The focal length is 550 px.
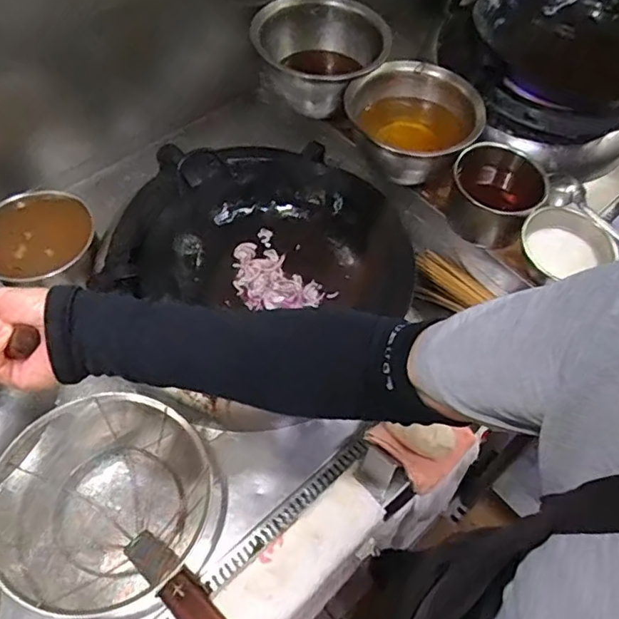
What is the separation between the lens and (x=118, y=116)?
1.288 metres

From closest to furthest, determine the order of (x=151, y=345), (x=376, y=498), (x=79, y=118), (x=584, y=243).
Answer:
(x=151, y=345)
(x=376, y=498)
(x=584, y=243)
(x=79, y=118)

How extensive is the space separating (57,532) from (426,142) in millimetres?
978

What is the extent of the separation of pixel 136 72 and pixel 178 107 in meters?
0.124

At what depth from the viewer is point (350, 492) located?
769 millimetres

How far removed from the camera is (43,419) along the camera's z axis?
2.672 feet

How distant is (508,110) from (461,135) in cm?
10.5

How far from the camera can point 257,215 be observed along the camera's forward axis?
101.2 cm

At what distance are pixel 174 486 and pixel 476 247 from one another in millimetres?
674

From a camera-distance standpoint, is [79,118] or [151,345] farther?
[79,118]

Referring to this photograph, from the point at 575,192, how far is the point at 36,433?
1.041m

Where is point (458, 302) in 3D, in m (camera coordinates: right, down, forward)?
(0.267, -0.014, 0.965)

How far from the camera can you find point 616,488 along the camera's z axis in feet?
0.915

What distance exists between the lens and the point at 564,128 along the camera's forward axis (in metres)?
1.095

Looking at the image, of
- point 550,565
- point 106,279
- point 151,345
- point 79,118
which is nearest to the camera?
point 550,565

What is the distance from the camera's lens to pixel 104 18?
113.8 cm

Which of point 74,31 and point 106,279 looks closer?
point 106,279

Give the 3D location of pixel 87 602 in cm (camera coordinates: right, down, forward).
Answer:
(-30.3, 40.1, 77.9)

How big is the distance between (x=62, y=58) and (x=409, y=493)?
108.6 centimetres

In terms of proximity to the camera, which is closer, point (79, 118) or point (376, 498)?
point (376, 498)

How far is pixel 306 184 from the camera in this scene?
39.13 inches

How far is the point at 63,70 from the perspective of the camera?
1.174 metres

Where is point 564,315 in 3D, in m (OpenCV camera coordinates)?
(0.148, 0.003, 0.310)
